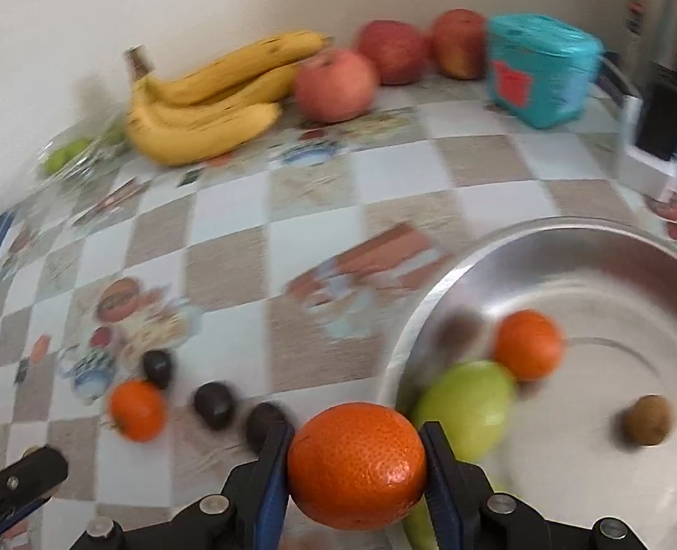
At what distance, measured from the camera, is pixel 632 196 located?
0.229 m

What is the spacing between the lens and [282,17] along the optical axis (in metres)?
0.366

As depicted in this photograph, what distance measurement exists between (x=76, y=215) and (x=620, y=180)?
1.764ft

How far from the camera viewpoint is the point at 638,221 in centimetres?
21.5

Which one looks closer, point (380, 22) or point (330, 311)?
point (330, 311)

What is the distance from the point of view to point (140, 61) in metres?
0.325

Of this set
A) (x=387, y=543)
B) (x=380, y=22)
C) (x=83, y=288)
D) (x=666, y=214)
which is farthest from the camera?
(x=380, y=22)

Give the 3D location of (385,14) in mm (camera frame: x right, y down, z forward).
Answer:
(49, -304, 369)

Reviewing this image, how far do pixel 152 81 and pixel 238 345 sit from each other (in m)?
0.313

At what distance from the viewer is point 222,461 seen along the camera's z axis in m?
0.185

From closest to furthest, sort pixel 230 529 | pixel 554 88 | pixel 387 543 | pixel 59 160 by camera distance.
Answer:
1. pixel 230 529
2. pixel 387 543
3. pixel 554 88
4. pixel 59 160

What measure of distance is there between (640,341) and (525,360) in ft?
0.290

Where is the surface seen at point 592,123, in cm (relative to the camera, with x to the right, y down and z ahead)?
(23.1, -15.2, 28.4)

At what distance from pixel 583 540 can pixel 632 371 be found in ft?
0.505

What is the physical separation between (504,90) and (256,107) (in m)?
0.219

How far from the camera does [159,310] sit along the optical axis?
0.254 m

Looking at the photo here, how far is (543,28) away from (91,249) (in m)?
0.439

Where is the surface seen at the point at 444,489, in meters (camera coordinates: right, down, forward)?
(0.024, 0.047, 0.074)

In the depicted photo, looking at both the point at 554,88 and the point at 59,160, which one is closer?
the point at 554,88

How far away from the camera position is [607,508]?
0.419ft

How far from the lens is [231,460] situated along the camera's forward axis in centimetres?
18.4

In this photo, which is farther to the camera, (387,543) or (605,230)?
(605,230)

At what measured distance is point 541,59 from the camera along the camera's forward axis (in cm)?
23.3
